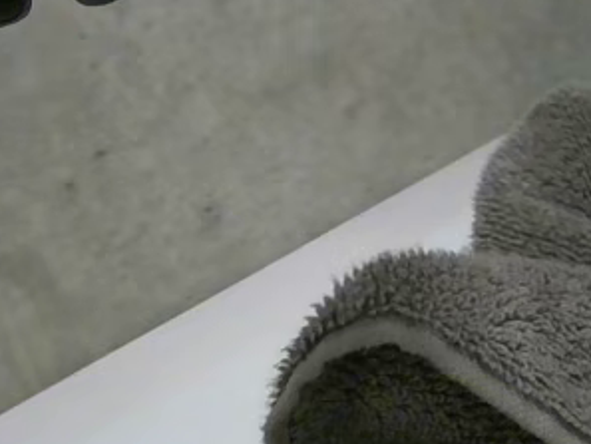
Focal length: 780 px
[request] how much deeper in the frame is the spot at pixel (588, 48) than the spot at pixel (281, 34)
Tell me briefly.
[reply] Approximately 25.1 centimeters.
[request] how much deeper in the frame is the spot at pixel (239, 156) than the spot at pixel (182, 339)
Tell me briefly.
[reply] Approximately 11.6 centimeters.
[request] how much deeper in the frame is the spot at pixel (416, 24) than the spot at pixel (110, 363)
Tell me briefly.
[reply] Approximately 21.8 centimeters.
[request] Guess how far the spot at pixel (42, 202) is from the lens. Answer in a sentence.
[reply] The spot at pixel (42, 202) sits about 68.4 centimeters away.
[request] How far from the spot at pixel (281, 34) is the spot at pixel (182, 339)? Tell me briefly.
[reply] About 33.3 centimeters, straight-line.
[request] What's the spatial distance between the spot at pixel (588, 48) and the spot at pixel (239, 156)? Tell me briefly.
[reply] Approximately 56.0 centimeters.
